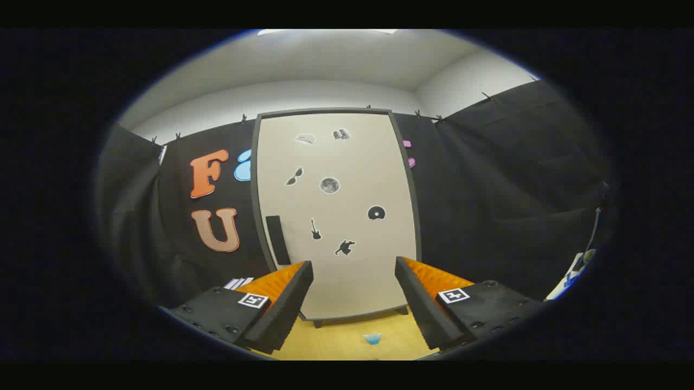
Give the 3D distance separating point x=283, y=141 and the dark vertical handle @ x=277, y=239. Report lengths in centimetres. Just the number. 26.9
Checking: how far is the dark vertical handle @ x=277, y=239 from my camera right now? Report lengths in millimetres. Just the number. 365
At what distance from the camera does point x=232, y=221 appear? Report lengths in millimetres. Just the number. 746
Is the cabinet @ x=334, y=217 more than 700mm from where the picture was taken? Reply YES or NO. NO
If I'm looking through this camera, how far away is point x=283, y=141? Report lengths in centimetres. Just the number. 39.2
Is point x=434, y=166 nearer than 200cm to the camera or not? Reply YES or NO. YES
